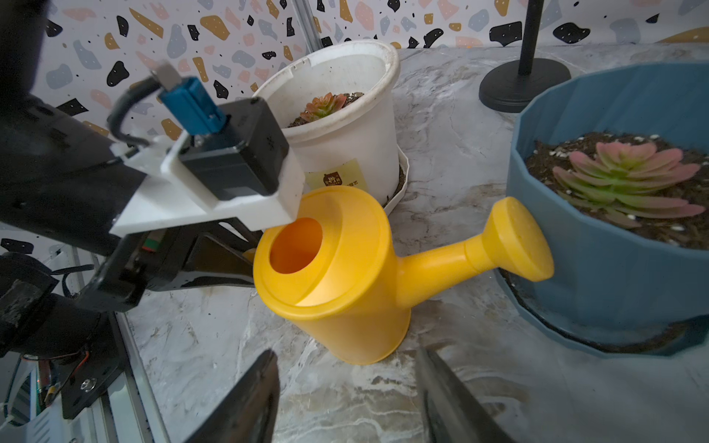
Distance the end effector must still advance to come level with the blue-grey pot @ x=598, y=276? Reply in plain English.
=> Only counting the approach direction, the blue-grey pot @ x=598, y=276 is forward of the fingertip plane by 1.7 in.
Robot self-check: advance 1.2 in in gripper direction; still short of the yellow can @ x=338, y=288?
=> Yep
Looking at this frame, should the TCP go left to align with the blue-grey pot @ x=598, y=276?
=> Nope
